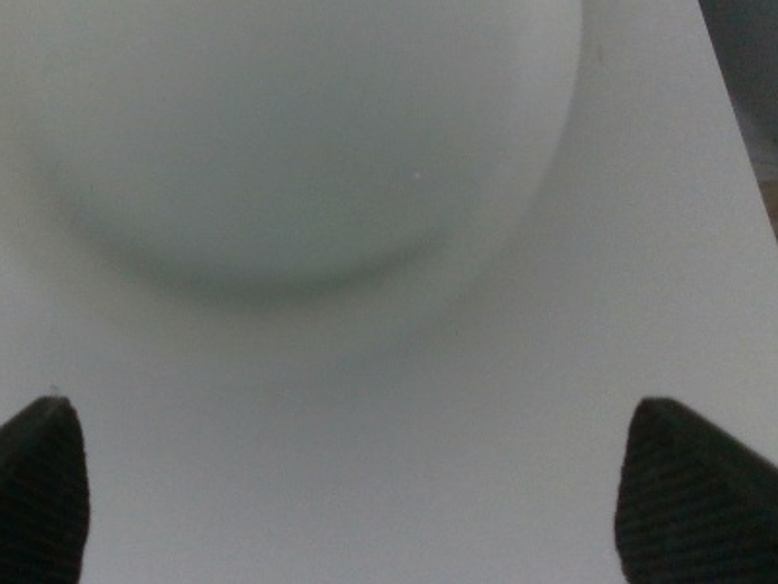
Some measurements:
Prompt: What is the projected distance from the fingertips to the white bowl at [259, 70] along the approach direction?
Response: Roughly 160 mm

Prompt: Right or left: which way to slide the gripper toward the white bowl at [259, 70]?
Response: Left

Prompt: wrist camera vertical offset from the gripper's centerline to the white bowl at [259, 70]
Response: Up 26 mm

